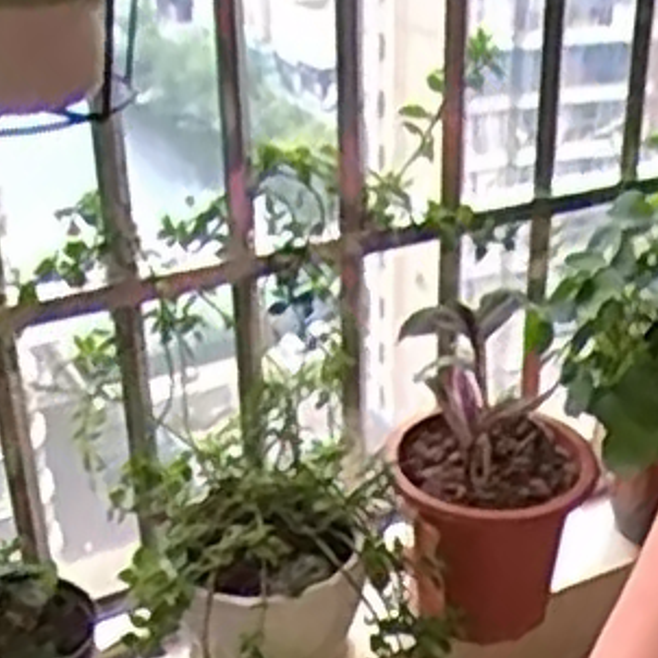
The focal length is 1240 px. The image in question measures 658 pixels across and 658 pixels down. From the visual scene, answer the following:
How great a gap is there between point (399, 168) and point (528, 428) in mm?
274

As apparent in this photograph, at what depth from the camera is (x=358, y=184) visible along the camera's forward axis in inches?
43.09

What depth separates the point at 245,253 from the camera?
41.85 inches

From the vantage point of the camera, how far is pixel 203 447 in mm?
1103

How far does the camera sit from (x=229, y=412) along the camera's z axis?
3.638ft

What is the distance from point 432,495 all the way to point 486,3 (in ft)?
1.457

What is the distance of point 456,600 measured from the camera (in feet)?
3.542

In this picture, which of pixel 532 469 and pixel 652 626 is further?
pixel 532 469

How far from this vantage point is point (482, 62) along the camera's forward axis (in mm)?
1127

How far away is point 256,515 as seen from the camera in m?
1.045

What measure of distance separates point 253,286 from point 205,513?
0.649ft

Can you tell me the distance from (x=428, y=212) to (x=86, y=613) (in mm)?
461

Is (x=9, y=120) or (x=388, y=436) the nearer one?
(x=9, y=120)

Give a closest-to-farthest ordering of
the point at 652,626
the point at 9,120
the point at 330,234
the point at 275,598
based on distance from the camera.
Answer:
the point at 652,626 → the point at 9,120 → the point at 275,598 → the point at 330,234

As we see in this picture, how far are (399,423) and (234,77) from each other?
0.358 meters

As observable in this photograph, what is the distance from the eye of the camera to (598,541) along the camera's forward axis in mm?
1288

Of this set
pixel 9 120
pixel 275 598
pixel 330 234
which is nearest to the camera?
pixel 9 120

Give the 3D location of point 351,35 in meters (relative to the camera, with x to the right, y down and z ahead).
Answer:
(0.020, -0.242, 1.039)

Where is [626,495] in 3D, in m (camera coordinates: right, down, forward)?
(0.310, 0.174, 1.266)

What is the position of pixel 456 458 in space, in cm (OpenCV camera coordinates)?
(11.8, 12.0, 113.8)

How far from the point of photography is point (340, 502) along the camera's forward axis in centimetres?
107.8

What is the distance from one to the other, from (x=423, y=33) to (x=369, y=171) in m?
0.140

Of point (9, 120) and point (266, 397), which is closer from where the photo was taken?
point (9, 120)
